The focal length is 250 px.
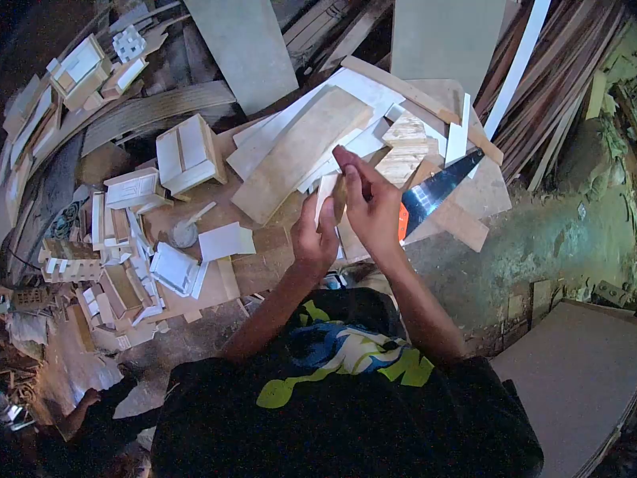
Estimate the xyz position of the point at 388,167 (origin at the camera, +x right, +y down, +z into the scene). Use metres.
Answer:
(0.195, -0.199, 0.645)

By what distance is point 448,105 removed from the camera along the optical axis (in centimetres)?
65.9

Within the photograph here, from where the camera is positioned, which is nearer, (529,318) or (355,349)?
(355,349)

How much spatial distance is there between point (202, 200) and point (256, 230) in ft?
0.67

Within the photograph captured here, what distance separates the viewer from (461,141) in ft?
2.13

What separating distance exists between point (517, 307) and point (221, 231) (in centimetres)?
181.5

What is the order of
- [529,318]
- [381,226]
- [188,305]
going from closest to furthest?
[381,226] → [188,305] → [529,318]

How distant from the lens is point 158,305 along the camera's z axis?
62.1 cm

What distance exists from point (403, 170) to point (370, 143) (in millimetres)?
124

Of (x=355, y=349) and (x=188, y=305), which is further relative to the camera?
(x=188, y=305)

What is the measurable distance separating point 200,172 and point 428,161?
64.1 cm

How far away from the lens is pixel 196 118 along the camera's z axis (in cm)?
55.5

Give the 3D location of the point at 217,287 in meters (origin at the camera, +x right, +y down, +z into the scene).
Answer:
(-0.289, 0.139, 0.650)

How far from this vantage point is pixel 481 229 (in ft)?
2.07

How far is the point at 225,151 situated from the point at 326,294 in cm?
50.6

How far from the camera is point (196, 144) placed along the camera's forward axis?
555 mm

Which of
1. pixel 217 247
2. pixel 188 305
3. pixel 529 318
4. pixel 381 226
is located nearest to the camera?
pixel 381 226

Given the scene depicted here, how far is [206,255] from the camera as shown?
539 mm

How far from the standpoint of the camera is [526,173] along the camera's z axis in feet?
4.24

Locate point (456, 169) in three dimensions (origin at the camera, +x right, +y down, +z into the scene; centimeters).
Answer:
(43.2, -22.1, 66.1)

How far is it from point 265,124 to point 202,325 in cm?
124.8

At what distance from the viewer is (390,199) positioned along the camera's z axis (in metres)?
0.29

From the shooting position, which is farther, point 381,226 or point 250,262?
point 250,262
